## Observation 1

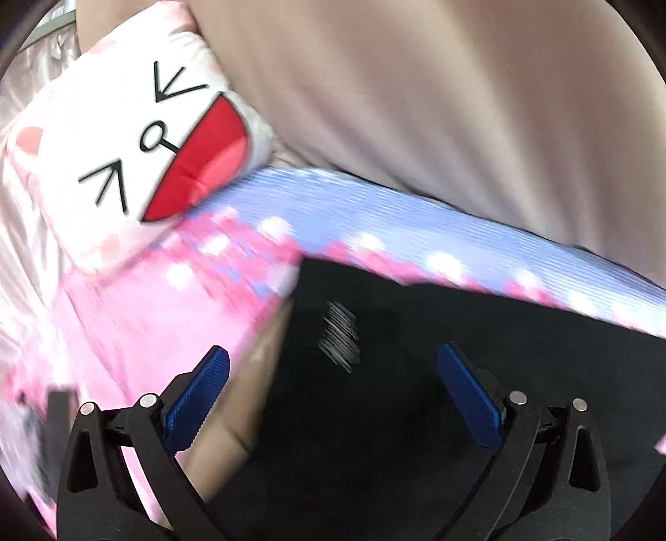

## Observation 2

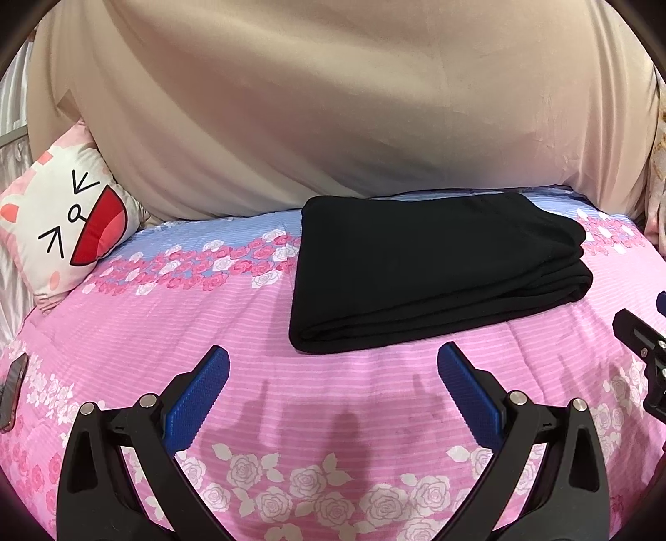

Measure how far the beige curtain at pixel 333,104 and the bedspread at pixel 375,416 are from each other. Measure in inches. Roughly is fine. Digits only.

12

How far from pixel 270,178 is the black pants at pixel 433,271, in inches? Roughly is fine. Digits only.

12

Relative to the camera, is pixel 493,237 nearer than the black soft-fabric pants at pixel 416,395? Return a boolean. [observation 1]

False

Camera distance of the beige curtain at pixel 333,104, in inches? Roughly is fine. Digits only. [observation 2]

10

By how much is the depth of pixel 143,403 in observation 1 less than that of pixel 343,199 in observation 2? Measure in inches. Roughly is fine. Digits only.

10

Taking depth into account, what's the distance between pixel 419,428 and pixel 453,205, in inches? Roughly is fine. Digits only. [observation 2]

9

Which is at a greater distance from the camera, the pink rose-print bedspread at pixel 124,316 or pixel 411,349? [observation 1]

pink rose-print bedspread at pixel 124,316

